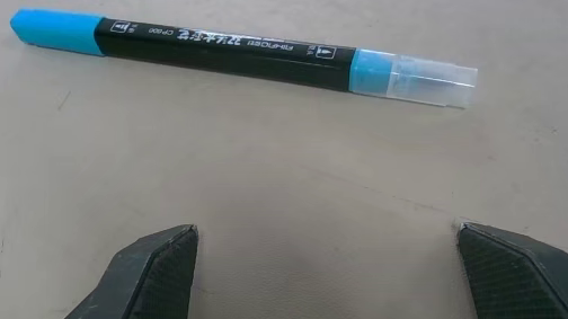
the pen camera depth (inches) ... 5
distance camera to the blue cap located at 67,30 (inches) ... 5
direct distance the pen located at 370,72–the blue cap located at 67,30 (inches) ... 4
